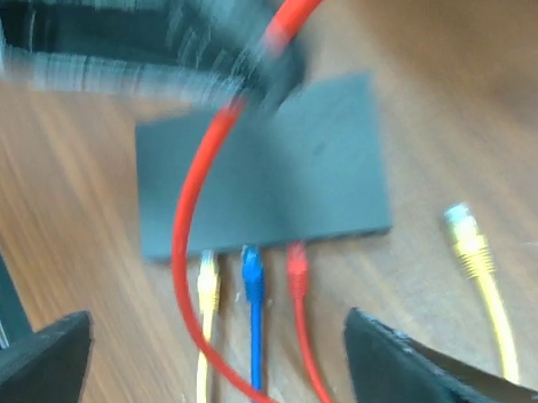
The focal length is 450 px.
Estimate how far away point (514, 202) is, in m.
0.263
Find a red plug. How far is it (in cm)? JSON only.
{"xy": [298, 267], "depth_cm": 27.7}
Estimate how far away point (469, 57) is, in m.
0.280
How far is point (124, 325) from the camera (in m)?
0.326
